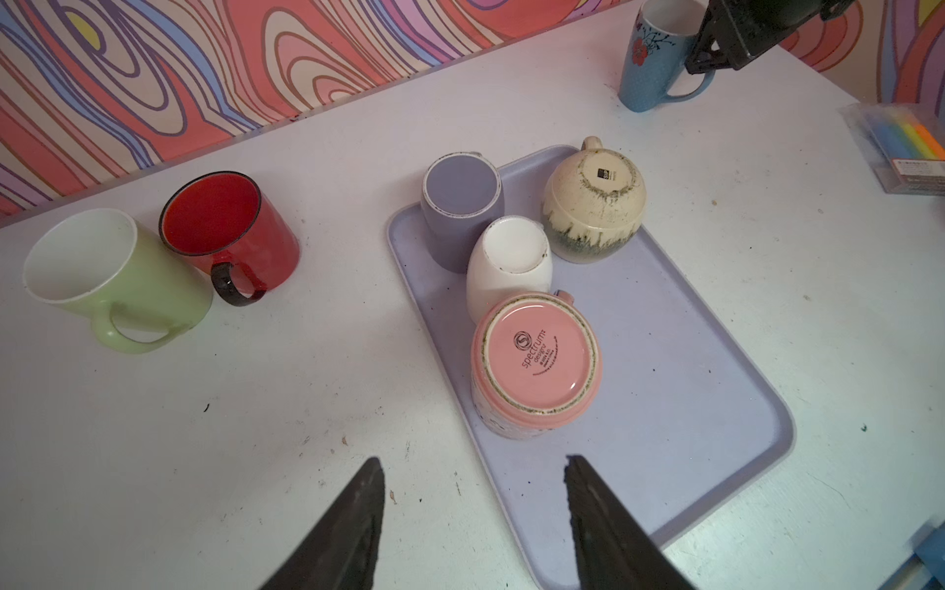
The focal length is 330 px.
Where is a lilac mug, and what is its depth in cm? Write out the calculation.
Pixel: (460, 192)
Opposite edges: (424, 216), (505, 207)
Apparent size = √((505 − 424)² + (216 − 207)²) = 81 px
Real size ≈ 7.6 cm
Distance from the camera = focal length × real size ÷ apparent size = 330 × 7.6 ÷ 81 = 31.0 cm
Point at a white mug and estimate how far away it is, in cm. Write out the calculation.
Pixel: (511, 256)
Opposite edges: (465, 281), (548, 243)
Apparent size = √((548 − 465)² + (281 − 243)²) = 91 px
Real size ≈ 7.5 cm
Distance from the camera = focal length × real size ÷ apparent size = 330 × 7.5 ÷ 91 = 27.2 cm
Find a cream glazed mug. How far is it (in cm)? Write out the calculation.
Pixel: (596, 204)
Opposite edges: (560, 164), (631, 236)
Apparent size = √((631 − 560)² + (236 − 164)²) = 101 px
Real size ≈ 9.4 cm
Distance from the camera = focal length × real size ÷ apparent size = 330 × 9.4 ÷ 101 = 30.7 cm
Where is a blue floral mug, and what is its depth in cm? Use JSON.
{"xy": [652, 62], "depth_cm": 40.5}
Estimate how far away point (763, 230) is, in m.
0.390
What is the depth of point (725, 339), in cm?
33.0
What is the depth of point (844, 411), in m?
0.309
